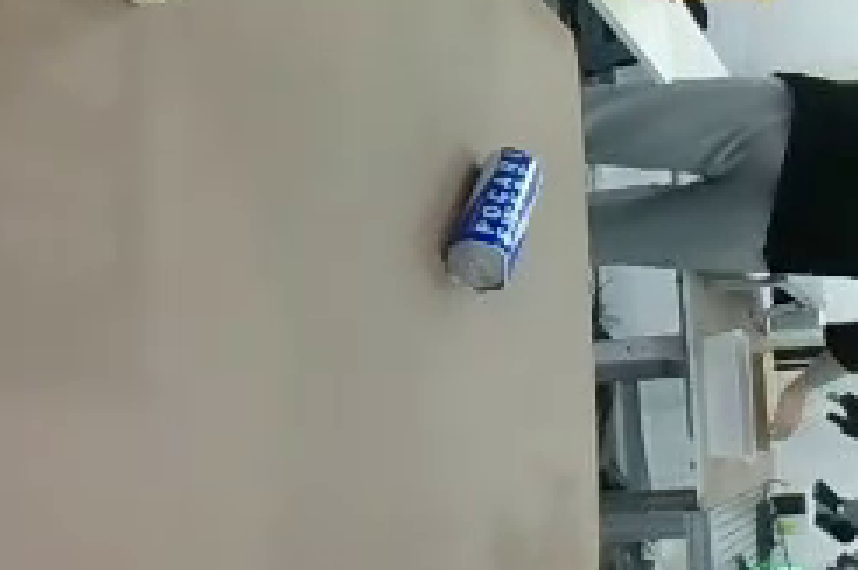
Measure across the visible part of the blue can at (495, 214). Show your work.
Physical size ≈ 12.3 cm
Edge pixels: (471, 288), (517, 149)
Apparent size = sqrt((517 - 471)^2 + (288 - 149)^2) = 146 px
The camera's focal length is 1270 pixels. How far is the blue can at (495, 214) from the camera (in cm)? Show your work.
Distance from the camera = focal length * physical size / apparent size = 1270 * 12.3 / 146 = 107.0 cm
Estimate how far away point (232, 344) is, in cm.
68.1
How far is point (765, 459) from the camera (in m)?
3.241
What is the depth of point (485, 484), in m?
1.010
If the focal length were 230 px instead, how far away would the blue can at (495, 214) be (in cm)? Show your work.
Distance from the camera = focal length * physical size / apparent size = 230 * 12.3 / 146 = 19.4 cm
